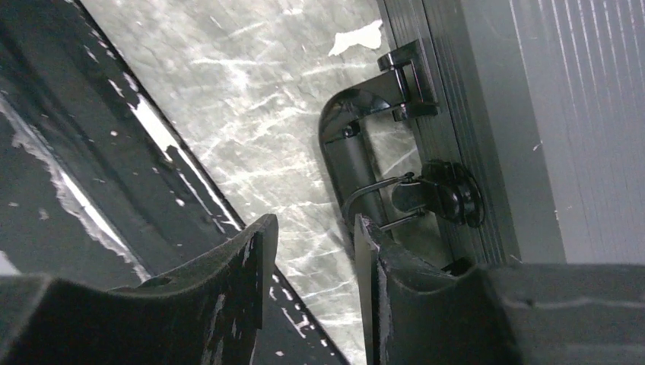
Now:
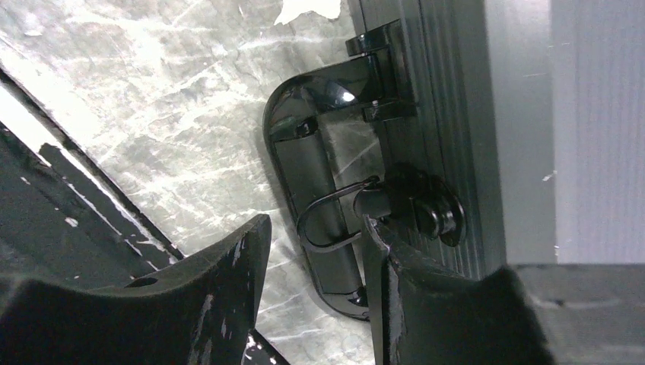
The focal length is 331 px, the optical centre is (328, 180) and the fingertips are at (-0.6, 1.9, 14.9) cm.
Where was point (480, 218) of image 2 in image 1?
[491, 195]
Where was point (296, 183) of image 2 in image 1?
[341, 177]
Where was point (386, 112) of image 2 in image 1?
[412, 112]
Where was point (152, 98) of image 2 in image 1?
[239, 113]
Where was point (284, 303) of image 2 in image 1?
[335, 289]
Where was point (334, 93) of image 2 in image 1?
[369, 100]
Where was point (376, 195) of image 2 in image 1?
[411, 187]
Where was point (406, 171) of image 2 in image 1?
[436, 165]
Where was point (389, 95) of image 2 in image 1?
[413, 99]
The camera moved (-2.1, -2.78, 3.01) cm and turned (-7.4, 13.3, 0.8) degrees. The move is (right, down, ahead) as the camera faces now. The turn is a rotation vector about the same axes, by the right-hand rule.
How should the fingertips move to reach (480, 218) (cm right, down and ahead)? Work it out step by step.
In image 1: (491, 195)
Lens distortion: small
With the camera's turn undone = (491, 195) rotated by (7.4, -13.3, -0.8) degrees = (404, 151)
Parallax in x = 404 - 480 = -76 px
Pixels from centre = 404 - 328 = 76 px
Depth = (focal length · move right - pixels from centre · move ahead) / parallax = (331 · (-2.1) - 76 · 3.01) / (-76) = (-695.1 - 228.76) / (-76) = -923.86 / (-76) = 12.2 cm
Right of the camera = (x - centre x) · depth / focal length = (480 - 328) · 12.2 / 331 = 5.6 cm
Down from the camera = (y - centre y) · depth / focal length = (218 - 180) · 12.2 / 331 = 1.4 cm
Offset = (right, down, depth) - fingertips = (5.6, 1.4, 12.2) - (-0.6, 1.9, 14.9) = (6.2, -0.5, -2.7) cm
Is that point where the fingertips would close? no
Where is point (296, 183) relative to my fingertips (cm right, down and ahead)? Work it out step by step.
In image 1: (341, 177)
Lens distortion: small
With the camera's turn undone = (341, 177) rotated by (7.4, -13.3, -0.8) degrees = (263, 134)
Parallax in y = 134 - 183 = -49 px
Pixels from centre = 134 - 180 = -46 px
Depth = (focal length · move down - pixels from centre · move ahead) / parallax = (331 · (-2.78) - (-46) · 3.01) / (-49) = (-920.18 - (-138.46)) / (-49) = -781.72 / (-49) = 16.0 cm
Right of the camera = (x - centre x) · depth / focal length = (296 - 328) · 16.0 / 331 = -1.5 cm
Down from the camera = (y - centre y) · depth / focal length = (183 - 180) · 16.0 / 331 = 0.1 cm
Offset = (right, down, depth) - fingertips = (-1.5, 0.1, 16.0) - (-0.6, 1.9, 14.9) = (-0.9, -1.8, 1.1) cm
Is that point where the fingertips would close? no
